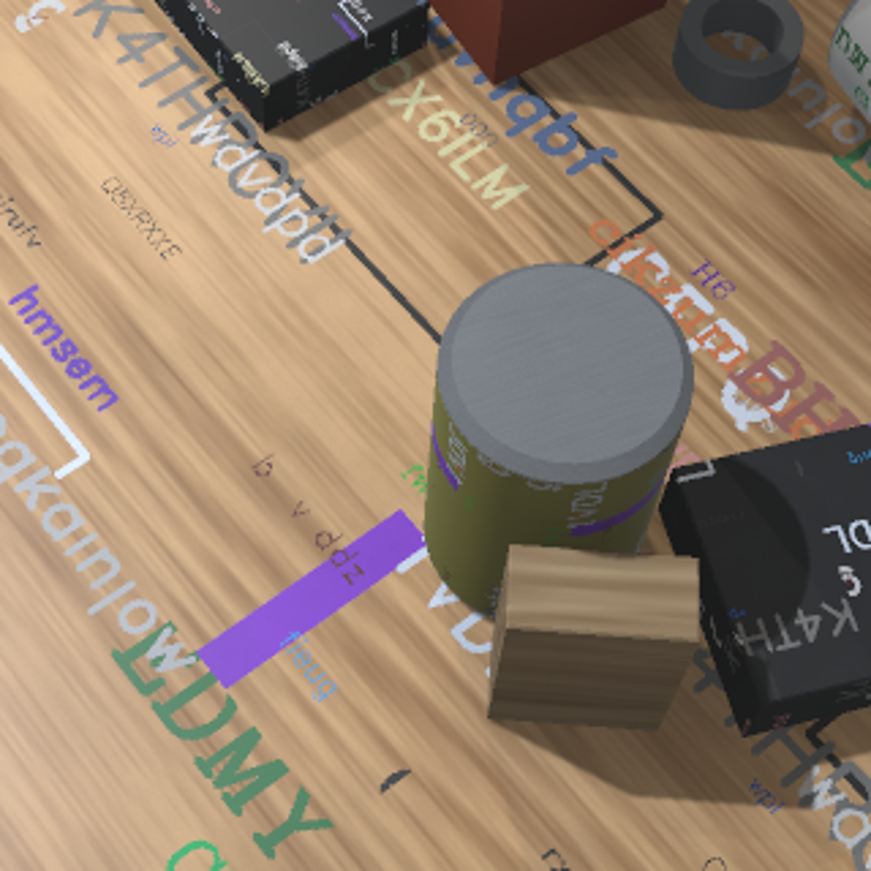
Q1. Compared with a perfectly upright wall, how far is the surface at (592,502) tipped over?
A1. Around 0 deg.

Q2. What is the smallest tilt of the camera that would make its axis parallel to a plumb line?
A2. Around 30 deg.

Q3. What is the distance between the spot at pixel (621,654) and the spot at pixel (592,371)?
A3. Around 3 in.

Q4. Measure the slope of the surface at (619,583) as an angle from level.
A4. Around 0 deg.

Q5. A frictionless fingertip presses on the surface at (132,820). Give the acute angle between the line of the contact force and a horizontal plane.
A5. Around 90 deg.

